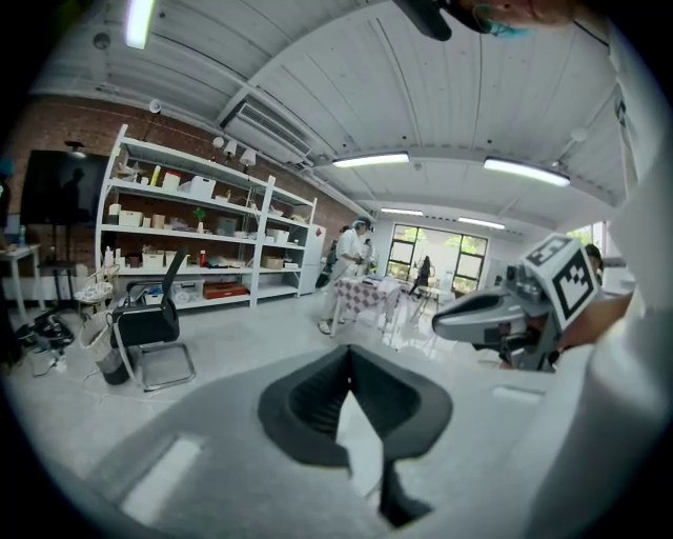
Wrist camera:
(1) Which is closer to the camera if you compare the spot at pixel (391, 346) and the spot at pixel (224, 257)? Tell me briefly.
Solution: The spot at pixel (391, 346) is closest.
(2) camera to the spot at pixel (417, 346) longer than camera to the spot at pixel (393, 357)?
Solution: Yes
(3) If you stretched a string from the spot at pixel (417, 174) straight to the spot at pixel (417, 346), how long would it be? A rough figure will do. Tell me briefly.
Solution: roughly 10 ft
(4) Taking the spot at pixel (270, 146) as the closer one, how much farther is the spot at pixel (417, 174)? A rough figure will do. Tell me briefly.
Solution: About 2 ft.
